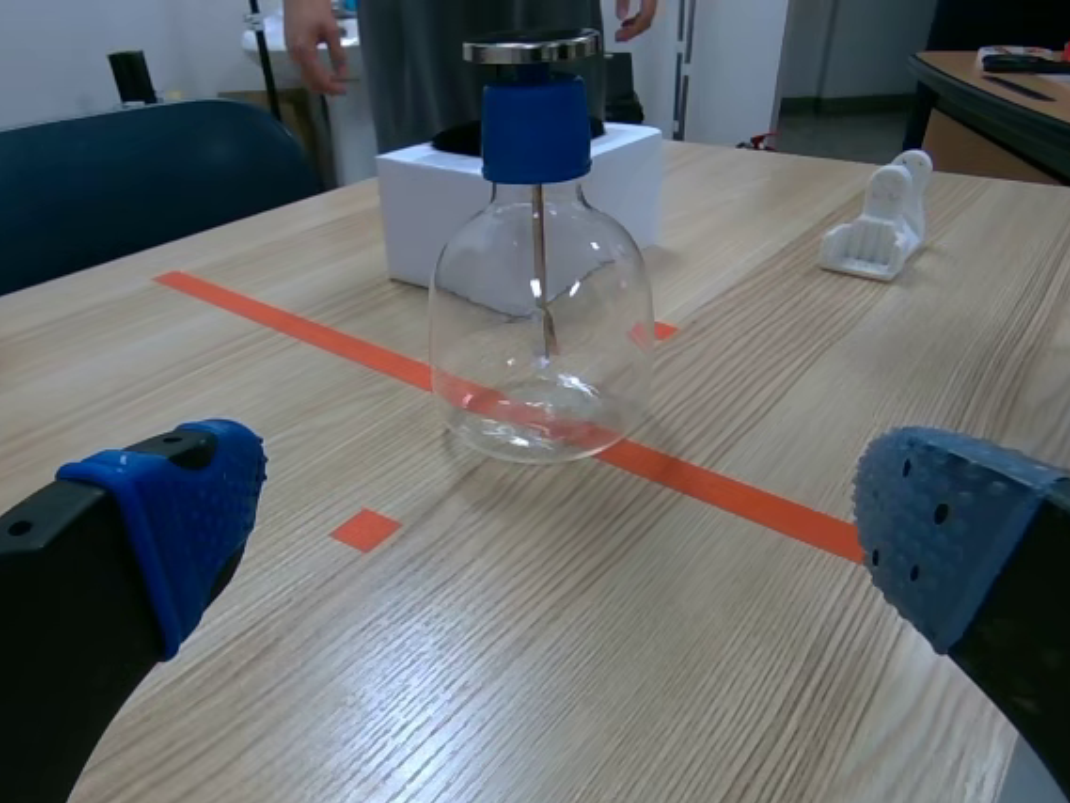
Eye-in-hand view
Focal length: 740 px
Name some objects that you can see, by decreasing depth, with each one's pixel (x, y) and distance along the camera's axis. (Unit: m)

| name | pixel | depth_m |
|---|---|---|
| white plastic part | [892, 226] | 0.457 |
| white box | [427, 194] | 0.434 |
| clear glass bottle | [542, 318] | 0.275 |

